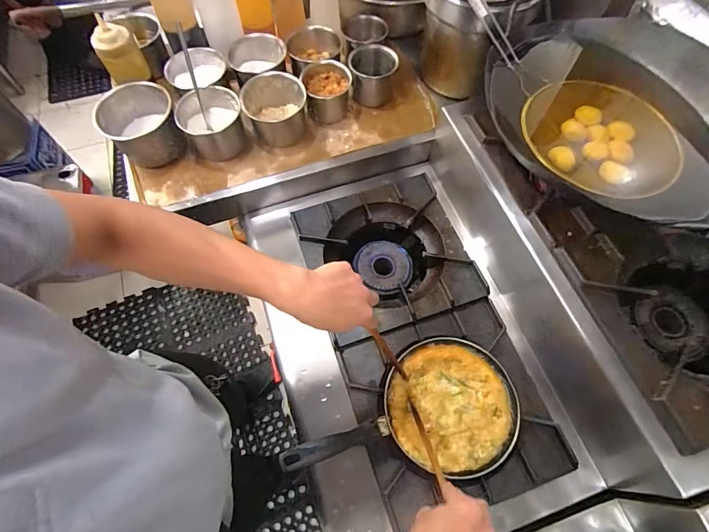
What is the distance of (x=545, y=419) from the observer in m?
0.619

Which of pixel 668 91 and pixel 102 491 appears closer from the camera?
pixel 102 491

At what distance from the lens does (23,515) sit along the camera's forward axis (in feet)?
0.664

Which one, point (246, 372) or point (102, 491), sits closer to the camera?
point (102, 491)

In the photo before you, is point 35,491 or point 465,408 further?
point 465,408

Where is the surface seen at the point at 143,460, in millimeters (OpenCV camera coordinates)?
(-169, 156, 310)

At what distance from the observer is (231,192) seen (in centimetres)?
74.4

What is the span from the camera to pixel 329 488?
0.594 metres

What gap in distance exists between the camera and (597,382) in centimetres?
64.3

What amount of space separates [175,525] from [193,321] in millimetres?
1207

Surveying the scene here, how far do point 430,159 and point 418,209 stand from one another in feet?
0.459

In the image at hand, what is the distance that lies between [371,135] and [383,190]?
11.7cm

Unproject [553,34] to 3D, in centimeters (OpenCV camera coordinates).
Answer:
(36.2, -42.2, 70.6)

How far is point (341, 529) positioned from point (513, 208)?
0.568 meters

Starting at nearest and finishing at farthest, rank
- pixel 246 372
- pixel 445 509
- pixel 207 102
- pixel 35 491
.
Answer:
pixel 35 491, pixel 445 509, pixel 207 102, pixel 246 372

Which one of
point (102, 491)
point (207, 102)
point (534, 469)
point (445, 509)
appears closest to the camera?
point (102, 491)

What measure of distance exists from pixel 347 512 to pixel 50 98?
7.519 ft

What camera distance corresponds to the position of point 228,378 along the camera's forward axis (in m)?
1.321

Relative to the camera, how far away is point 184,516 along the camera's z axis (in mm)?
331

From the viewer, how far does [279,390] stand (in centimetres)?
130.0

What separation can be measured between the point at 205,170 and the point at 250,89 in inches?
7.21

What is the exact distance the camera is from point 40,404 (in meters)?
0.248

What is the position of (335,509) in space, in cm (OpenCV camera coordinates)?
(-2.8, 36.3, 57.7)
